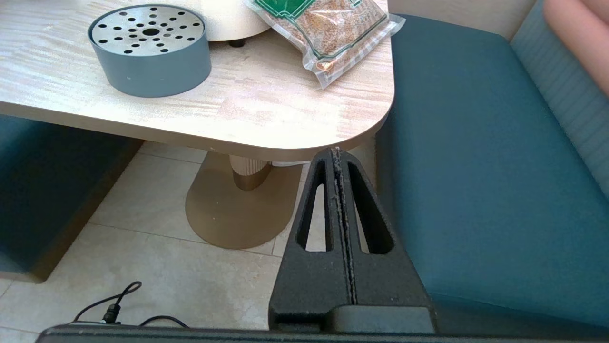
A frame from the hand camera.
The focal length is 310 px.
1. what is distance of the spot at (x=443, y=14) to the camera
1.289 m.
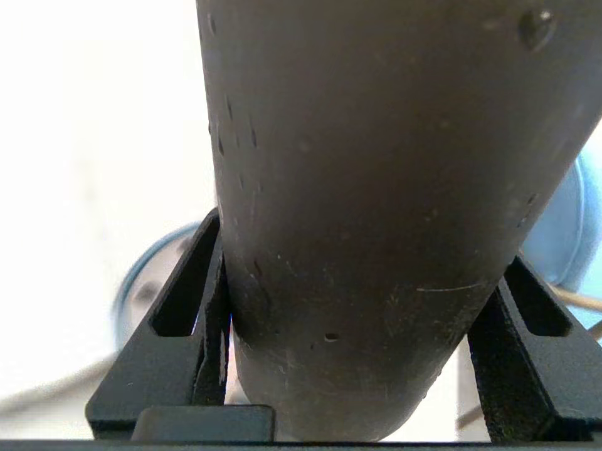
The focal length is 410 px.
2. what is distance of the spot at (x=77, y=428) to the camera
0.190 m.
